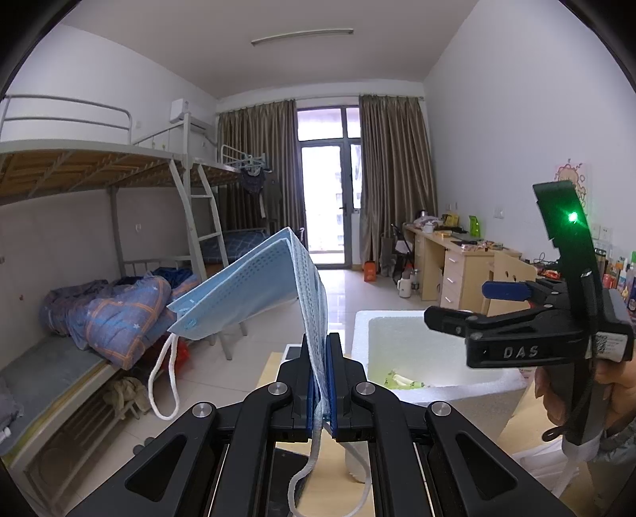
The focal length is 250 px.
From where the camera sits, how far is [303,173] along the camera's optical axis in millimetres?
3465

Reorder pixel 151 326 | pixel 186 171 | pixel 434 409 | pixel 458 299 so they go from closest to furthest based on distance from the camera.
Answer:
pixel 434 409 < pixel 151 326 < pixel 186 171 < pixel 458 299

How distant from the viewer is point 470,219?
211.3cm

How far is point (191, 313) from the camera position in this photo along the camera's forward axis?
0.421ft

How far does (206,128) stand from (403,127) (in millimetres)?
2961

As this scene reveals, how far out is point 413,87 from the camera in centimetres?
278.6

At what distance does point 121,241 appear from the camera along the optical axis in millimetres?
1769

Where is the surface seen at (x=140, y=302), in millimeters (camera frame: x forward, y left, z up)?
(998, 913, -130)

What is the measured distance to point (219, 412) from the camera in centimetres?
7.0

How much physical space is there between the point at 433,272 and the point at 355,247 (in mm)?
1582

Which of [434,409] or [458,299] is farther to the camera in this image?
[458,299]

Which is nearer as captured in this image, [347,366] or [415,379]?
[347,366]

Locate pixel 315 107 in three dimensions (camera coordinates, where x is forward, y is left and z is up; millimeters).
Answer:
(3156, 79, 2623)

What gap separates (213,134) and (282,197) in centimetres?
163.6

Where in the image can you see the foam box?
(433, 382)

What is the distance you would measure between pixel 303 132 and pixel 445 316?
394.1 cm

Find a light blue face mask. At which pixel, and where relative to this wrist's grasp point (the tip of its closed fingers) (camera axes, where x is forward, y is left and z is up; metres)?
[254, 290], offset (0.001, 0.036, 0.027)

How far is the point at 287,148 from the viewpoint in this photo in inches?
129.58

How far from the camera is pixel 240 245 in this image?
3.050 meters
